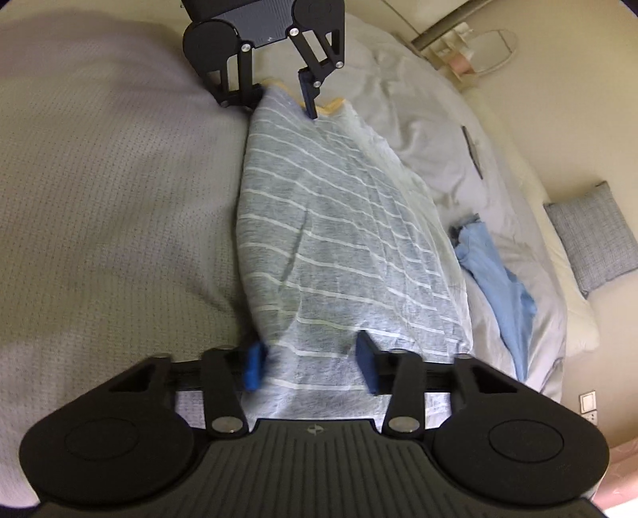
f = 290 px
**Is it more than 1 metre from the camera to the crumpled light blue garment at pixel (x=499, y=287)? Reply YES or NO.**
NO

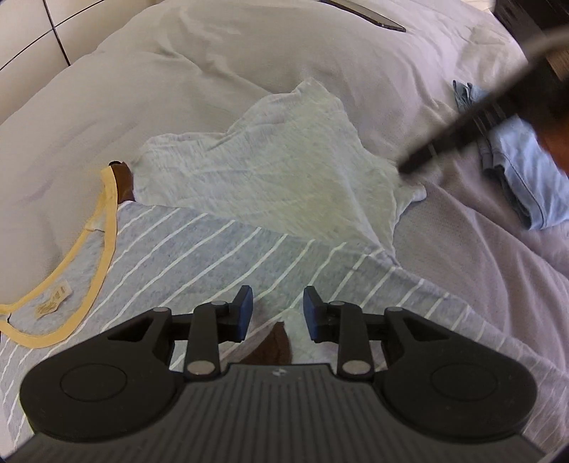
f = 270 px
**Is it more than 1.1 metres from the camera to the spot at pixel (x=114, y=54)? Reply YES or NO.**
NO

